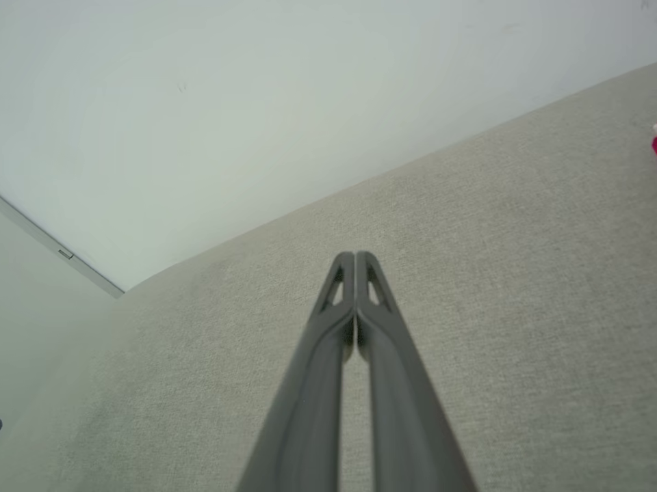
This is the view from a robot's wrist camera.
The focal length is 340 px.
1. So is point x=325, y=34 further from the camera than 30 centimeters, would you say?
Yes.
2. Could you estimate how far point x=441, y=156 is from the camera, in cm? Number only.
43.8
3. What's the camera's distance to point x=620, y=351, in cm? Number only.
16.8
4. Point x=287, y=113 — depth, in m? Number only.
0.651
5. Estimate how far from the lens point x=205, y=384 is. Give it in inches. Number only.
12.9
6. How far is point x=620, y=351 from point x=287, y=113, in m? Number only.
0.625
